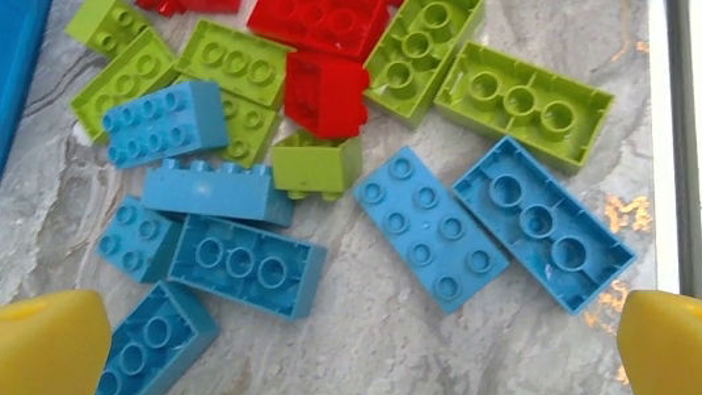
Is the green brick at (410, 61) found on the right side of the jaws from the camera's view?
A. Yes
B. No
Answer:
A
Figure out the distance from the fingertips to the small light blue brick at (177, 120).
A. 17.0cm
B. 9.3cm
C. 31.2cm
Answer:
A
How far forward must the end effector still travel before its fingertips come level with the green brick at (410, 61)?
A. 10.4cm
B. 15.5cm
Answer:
B
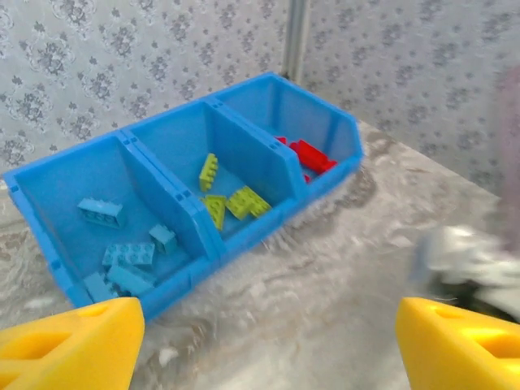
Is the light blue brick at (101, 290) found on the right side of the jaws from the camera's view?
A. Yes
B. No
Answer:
B
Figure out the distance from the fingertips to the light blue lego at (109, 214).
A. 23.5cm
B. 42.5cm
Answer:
B
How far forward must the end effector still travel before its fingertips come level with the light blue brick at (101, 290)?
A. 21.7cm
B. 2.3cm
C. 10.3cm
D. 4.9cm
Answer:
A
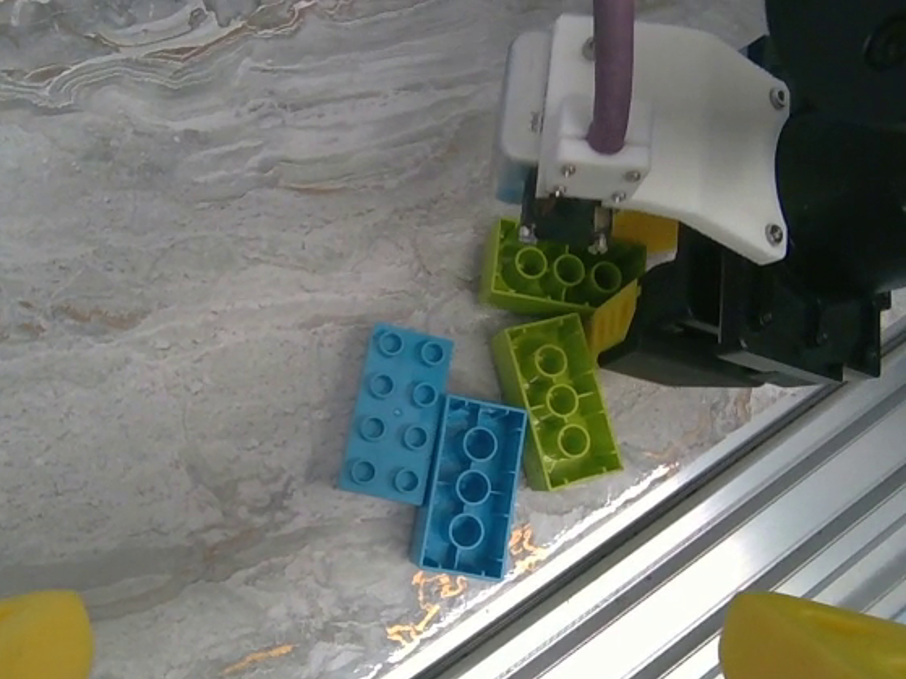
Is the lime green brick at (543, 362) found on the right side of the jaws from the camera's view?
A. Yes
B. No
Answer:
A
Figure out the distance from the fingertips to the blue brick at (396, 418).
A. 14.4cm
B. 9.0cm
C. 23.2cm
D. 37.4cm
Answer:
A
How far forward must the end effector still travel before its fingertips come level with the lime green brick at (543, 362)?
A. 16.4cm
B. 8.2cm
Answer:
A
